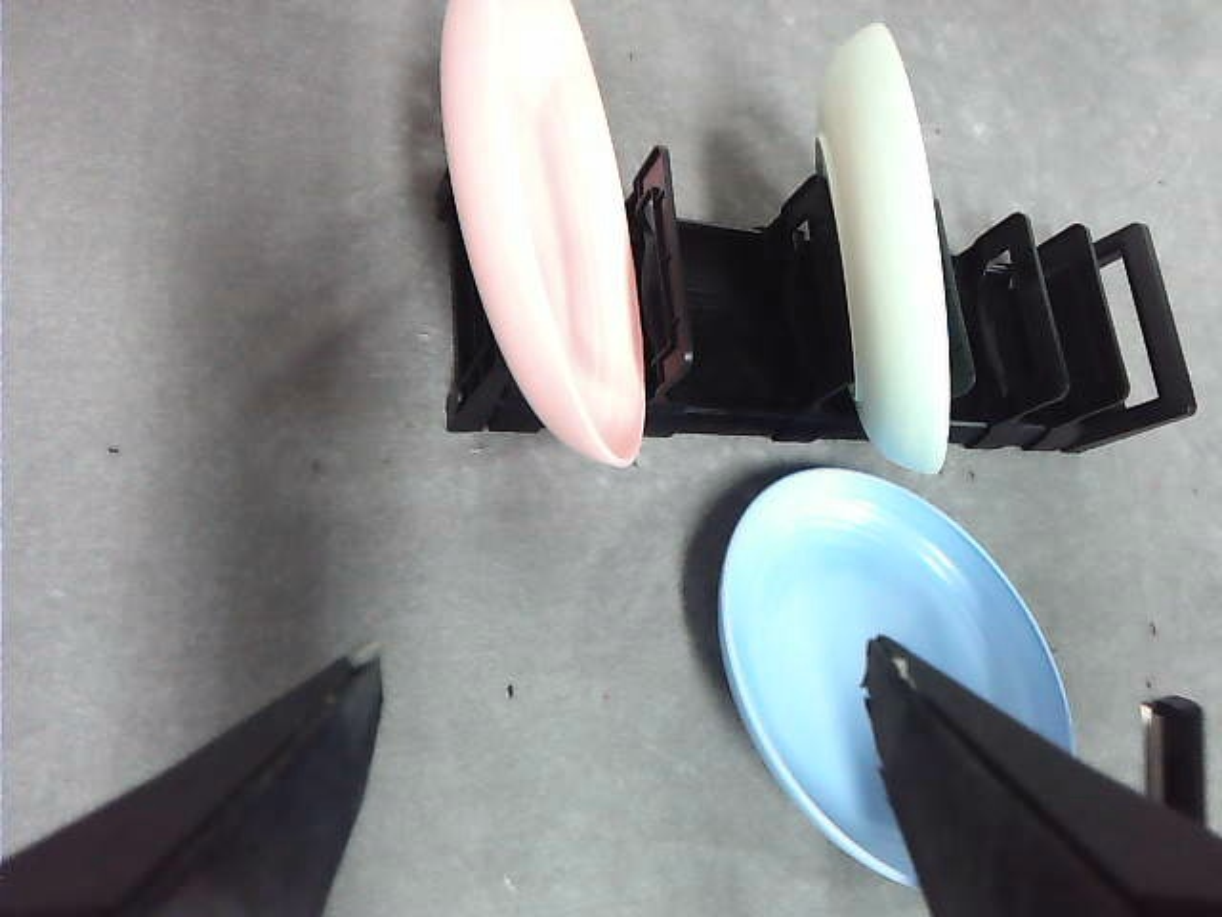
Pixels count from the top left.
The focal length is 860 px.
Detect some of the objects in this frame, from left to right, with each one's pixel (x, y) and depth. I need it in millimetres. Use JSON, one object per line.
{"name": "pink plate", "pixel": [545, 394], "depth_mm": 269}
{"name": "black plastic part", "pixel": [747, 331], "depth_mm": 460}
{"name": "light blue plate", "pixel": [821, 564], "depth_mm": 435}

